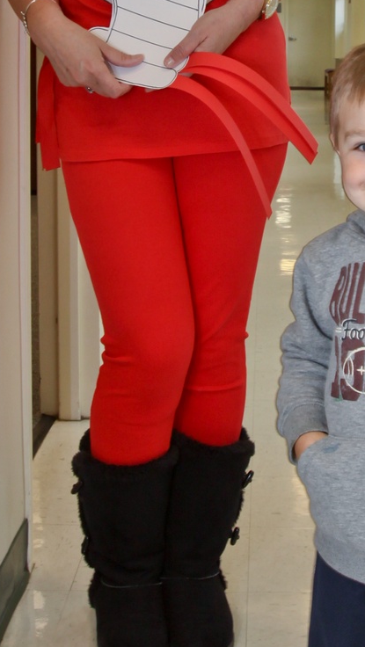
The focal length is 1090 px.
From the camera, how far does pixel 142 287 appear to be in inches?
58.3

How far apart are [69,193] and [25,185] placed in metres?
0.21

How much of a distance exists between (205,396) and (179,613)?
1.05 feet

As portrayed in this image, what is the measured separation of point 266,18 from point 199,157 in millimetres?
216

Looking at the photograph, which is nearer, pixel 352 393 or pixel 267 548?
pixel 352 393

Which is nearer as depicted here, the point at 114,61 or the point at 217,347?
the point at 114,61

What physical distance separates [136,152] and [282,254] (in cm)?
358

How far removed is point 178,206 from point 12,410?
47cm

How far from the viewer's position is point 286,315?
12.5 ft

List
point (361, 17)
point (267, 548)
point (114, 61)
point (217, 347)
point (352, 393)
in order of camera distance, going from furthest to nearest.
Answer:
point (361, 17), point (267, 548), point (217, 347), point (114, 61), point (352, 393)

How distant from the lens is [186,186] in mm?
1486

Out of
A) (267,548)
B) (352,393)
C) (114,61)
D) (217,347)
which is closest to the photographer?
(352,393)

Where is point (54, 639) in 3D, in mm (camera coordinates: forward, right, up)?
(1698, -188, -462)

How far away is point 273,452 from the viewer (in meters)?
2.55

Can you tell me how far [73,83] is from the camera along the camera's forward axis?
1.36 m

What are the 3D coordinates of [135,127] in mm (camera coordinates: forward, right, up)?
(1435, -63, 261)

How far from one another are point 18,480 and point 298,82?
24.2 metres

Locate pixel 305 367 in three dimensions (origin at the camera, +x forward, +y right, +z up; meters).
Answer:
(1.19, 0.13, -0.05)

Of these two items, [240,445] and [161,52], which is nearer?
[161,52]

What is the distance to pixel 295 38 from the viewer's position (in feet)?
80.1

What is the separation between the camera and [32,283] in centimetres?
411

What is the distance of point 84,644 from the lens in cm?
168

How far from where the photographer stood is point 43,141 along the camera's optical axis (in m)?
1.52
